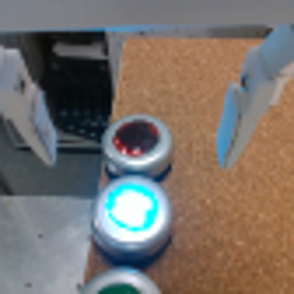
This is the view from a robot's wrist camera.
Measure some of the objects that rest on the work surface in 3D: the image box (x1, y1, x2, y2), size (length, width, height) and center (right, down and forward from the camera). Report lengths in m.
glowing blue push button: [94, 175, 172, 259], [0.064, 0.061, 0.043], [-0.011, 0.060, 0.310] m

